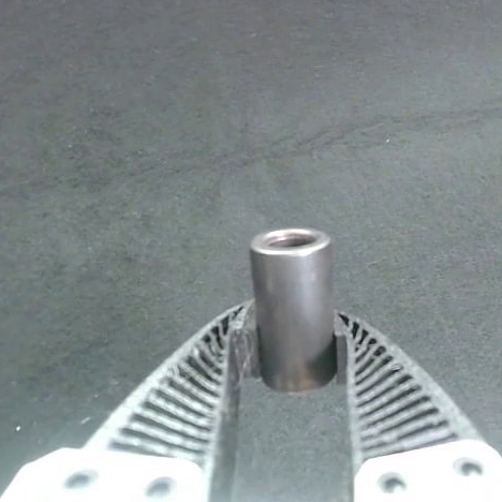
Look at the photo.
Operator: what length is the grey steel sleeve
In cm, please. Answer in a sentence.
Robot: In real life, the grey steel sleeve is about 3.9 cm long.
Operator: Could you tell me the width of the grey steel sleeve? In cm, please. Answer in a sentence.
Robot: Width-wise, the grey steel sleeve comes in at 1.9 cm.
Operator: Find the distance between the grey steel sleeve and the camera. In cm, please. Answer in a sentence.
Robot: Looking through the camera, the grey steel sleeve is about 11.0 cm away.
